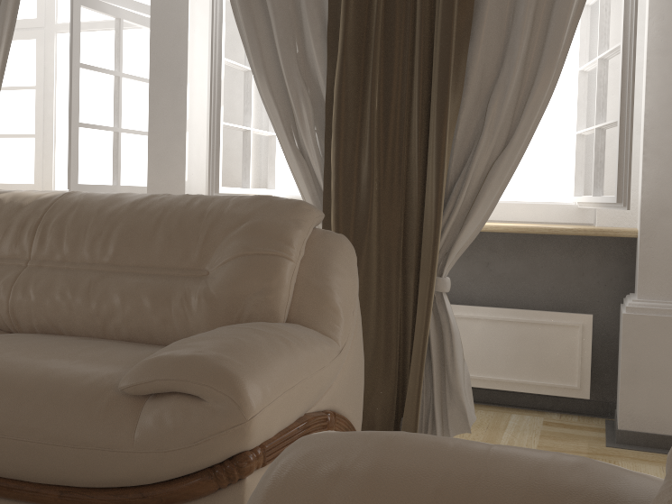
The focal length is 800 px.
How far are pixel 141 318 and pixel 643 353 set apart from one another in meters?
1.84

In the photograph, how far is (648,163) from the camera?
3.01m

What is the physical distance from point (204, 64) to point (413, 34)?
49.2 inches

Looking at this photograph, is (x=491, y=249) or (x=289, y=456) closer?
(x=289, y=456)

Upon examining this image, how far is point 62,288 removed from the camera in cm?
241

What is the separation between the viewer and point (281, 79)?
123 inches

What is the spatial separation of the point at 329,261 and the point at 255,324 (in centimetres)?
42

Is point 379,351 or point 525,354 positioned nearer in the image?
point 379,351

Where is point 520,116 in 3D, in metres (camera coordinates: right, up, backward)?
(0.65, 0.48, -2.84)

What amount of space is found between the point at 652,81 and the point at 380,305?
4.27 ft

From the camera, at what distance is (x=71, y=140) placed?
3.54 metres

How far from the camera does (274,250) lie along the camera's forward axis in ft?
7.51

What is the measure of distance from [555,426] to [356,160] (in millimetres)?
1366

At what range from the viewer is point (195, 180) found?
3.70 m

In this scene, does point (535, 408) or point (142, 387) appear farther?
point (535, 408)

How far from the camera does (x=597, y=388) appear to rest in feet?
11.4

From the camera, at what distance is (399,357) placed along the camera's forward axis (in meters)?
2.97

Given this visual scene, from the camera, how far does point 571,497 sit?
0.98 meters

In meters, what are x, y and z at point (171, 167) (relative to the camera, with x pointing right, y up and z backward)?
(-0.75, 0.39, -3.63)

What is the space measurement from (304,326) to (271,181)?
1.79m

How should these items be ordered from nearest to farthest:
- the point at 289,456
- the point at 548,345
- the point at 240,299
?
the point at 289,456
the point at 240,299
the point at 548,345

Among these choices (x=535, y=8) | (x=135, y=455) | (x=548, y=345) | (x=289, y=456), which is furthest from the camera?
(x=548, y=345)

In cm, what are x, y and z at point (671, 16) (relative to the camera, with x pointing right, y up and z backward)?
(123, 86, -296)
